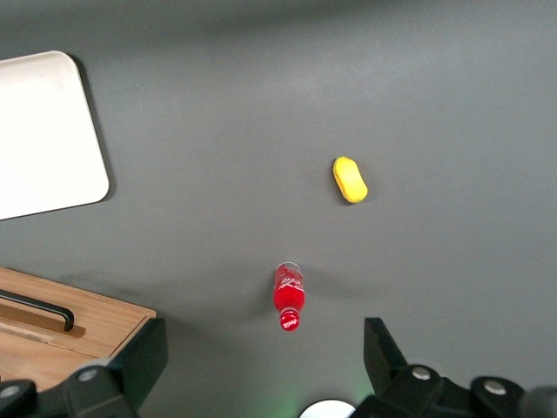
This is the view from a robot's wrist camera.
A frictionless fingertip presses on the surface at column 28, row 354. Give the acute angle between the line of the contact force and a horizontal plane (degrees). 53
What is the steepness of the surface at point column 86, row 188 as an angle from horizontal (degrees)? 1
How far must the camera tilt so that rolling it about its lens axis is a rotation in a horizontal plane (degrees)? 10
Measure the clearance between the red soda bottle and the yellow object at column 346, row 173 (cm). 15.5
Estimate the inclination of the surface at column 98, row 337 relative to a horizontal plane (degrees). 90
